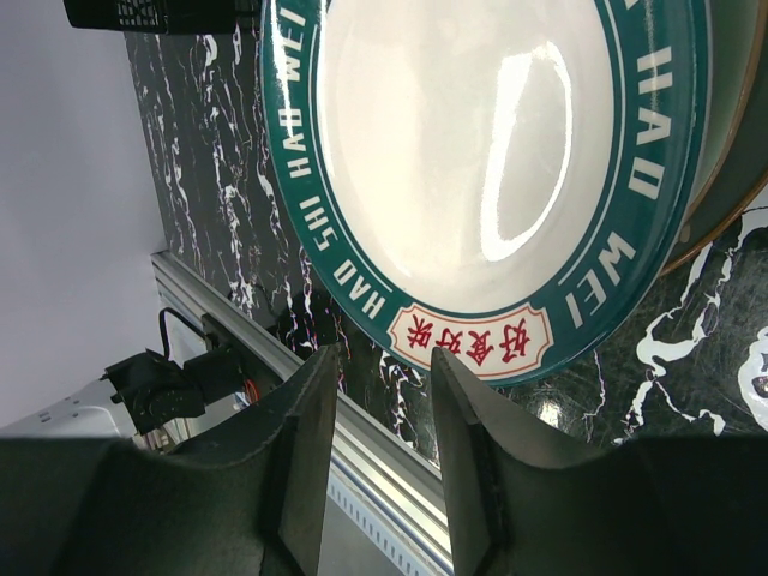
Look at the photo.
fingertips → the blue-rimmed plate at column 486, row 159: 8.8 centimetres
